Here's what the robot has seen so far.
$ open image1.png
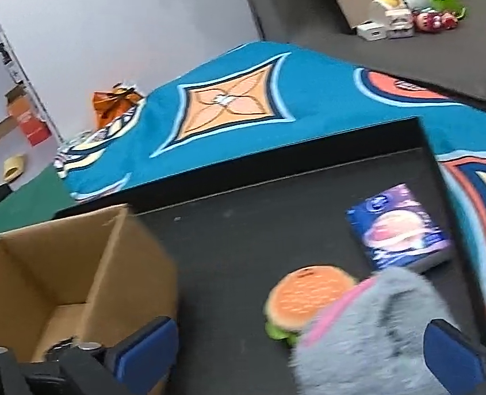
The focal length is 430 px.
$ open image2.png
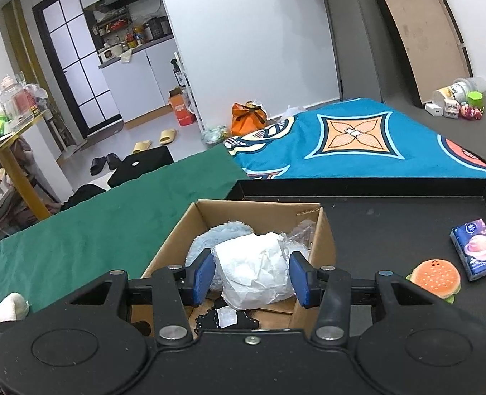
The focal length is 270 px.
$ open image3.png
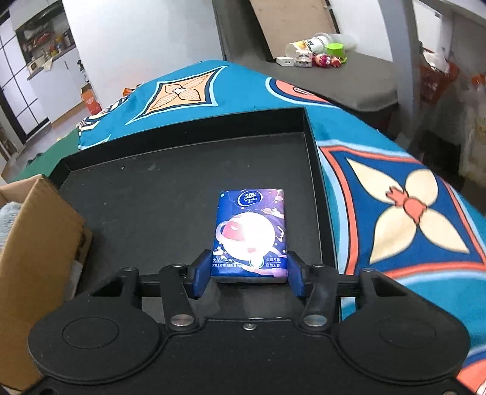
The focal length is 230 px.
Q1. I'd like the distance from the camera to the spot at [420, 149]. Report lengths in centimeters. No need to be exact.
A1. about 46 cm

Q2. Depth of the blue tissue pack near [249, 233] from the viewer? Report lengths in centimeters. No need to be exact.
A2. about 13 cm

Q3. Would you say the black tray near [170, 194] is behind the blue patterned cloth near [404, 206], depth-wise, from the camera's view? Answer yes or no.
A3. yes

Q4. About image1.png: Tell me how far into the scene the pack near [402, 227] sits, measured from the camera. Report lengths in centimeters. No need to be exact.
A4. about 28 cm

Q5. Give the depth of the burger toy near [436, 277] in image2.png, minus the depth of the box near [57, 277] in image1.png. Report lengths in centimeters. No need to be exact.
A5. -14 cm

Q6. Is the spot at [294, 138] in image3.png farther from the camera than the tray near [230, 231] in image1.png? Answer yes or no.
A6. no

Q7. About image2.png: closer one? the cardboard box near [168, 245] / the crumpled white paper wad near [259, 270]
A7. the crumpled white paper wad

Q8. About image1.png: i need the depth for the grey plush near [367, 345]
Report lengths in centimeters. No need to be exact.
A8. about 18 cm

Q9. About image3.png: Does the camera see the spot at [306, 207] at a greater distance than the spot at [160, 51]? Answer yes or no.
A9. no

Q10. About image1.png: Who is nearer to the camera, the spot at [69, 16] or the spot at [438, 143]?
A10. the spot at [438, 143]

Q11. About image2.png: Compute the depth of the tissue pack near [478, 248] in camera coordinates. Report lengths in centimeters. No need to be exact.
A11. about 21 cm

